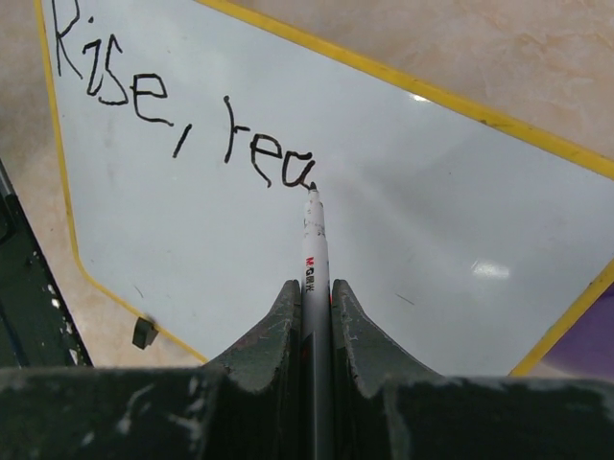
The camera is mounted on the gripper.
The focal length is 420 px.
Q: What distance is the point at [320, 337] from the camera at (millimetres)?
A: 108 mm
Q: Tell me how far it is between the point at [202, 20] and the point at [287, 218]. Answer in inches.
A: 3.9 in
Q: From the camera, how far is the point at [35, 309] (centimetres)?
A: 45.2 cm
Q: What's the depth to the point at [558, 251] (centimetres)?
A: 15.2 cm
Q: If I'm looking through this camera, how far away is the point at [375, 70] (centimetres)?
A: 15.9 cm
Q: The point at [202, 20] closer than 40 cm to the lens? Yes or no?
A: Yes
